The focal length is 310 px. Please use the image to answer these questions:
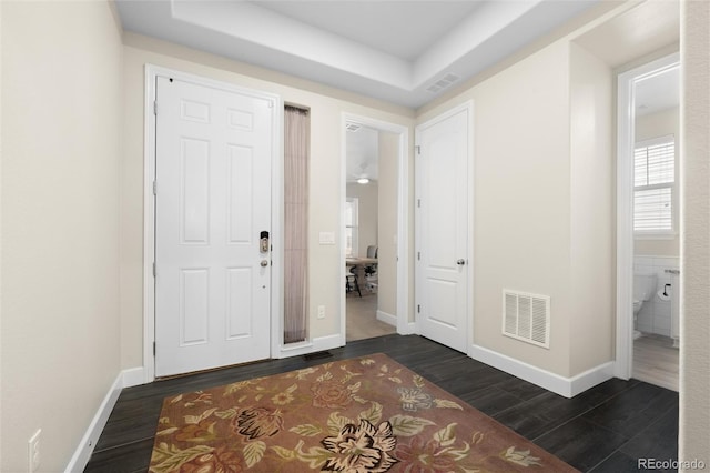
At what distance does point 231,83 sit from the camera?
287 centimetres

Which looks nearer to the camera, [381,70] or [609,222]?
[609,222]

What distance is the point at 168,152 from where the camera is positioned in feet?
8.57

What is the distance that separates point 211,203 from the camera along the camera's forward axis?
2770mm

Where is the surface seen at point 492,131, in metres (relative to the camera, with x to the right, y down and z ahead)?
(1.32, -1.01, 2.96)

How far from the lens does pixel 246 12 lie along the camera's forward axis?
262 centimetres

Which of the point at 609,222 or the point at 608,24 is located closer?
the point at 608,24

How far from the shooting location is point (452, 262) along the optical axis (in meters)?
3.41

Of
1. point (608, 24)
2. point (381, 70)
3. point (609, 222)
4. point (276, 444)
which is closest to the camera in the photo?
point (276, 444)

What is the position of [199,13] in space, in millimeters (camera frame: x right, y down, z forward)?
(-1231, -1756, 2432)

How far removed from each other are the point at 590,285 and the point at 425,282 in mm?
1674

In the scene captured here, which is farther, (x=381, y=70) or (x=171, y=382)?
(x=381, y=70)

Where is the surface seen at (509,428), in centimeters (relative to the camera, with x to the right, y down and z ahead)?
(97, 120, 193)

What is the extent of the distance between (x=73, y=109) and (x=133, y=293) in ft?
4.94

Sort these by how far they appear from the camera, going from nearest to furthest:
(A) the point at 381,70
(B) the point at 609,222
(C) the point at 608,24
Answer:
(C) the point at 608,24
(B) the point at 609,222
(A) the point at 381,70

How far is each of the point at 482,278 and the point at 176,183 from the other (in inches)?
116

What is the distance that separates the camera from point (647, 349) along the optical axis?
3262 millimetres

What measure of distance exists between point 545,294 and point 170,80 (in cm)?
362

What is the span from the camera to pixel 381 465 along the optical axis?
1587 millimetres

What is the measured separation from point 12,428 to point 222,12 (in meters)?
2.88

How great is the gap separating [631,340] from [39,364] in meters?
3.84

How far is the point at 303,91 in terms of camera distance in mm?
3238

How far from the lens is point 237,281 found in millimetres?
2869
